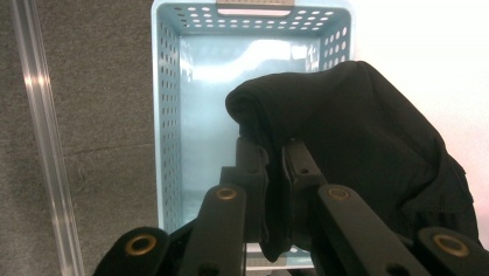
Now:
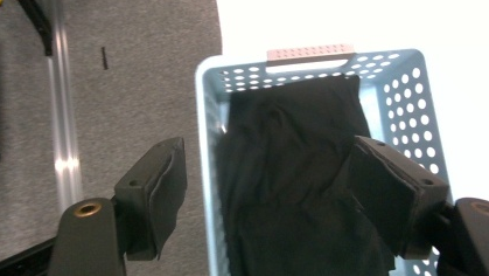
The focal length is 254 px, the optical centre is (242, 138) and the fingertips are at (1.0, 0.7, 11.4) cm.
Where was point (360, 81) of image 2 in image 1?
[305, 31]
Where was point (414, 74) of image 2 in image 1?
[343, 32]
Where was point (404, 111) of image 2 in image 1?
[333, 64]
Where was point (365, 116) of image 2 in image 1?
[306, 66]
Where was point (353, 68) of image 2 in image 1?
[296, 19]
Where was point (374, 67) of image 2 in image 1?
[315, 20]
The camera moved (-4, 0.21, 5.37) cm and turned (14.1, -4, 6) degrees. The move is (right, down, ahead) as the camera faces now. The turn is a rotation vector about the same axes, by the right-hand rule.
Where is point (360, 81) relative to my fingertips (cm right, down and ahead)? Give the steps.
Same point in image 1: (305, 31)
Lens distortion: small
Without the rotation = (305, 31) rotated by (-14.1, 4, -6) degrees = (311, 91)
Disparity in x = 311 - 360 = -49 px
Pixels from centre = 311 - 242 = 69 px
Depth = (focal length · move right - pixels from centre · move ahead) / disparity = (254 · (-4) - 69 · 5.37) / (-49) = (-1016 - 370.53) / (-49) = -1386.53 / (-49) = 28.3 cm
Right of the camera = (x - centre x) · depth / focal length = (360 - 242) · 28.3 / 254 = 13.1 cm
Down from the camera = (y - centre y) · depth / focal length = (81 - 138) · 28.3 / 254 = -6.4 cm
From the fingertips = (right, down, depth) - fingertips = (13.1, -6.4, 28.3) - (1.0, 0.7, 11.4) = (12.1, -7.1, 16.9) cm
If I closed now, would that point be between the fingertips? no
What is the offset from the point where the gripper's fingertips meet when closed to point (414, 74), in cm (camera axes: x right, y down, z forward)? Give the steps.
Same point in image 1: (343, 32)
Lens distortion: small
Without the rotation = (343, 32) rotated by (-14.1, 4, -6) degrees = (348, 88)
Disparity in x = 348 - 414 = -66 px
Pixels from centre = 348 - 242 = 106 px
Depth = (focal length · move right - pixels from centre · move ahead) / disparity = (254 · (-4) - 106 · 5.37) / (-66) = (-1016 - 569.22) / (-66) = -1585.22 / (-66) = 24.0 cm
Right of the camera ≈ 16.4 cm
Down from the camera ≈ -6.1 cm
From the fingertips = (right, down, depth) - fingertips = (16.4, -6.1, 24.0) - (1.0, 0.7, 11.4) = (15.4, -6.8, 12.6) cm
If I closed now, would that point be between the fingertips? no
